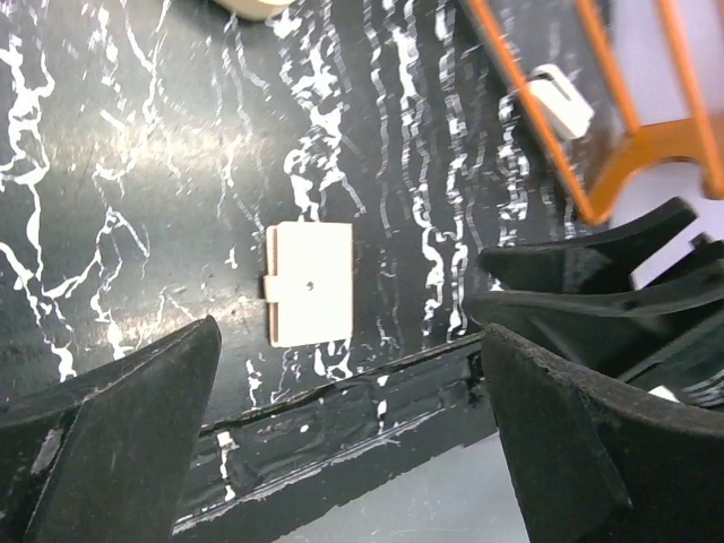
Q1. Is the surface at (570, 333) more in the foreground than the surface at (132, 453)? (yes/no)
A1. No

Q2. Give the depth of the surface at (473, 126) relative to the camera.
A2. 0.492 metres

Q3. Which one's further back, the surface at (59, 114) or the surface at (622, 96)?
A3. The surface at (622, 96)

Q4. What's the camera depth reading for the surface at (568, 509)?
A4. 0.089 metres

Q5. What's the distance from my viewpoint to the surface at (614, 522)?
A5. 0.074 metres

Q6. How distant is the surface at (568, 509) from the surface at (59, 114)?
A6. 0.340 metres

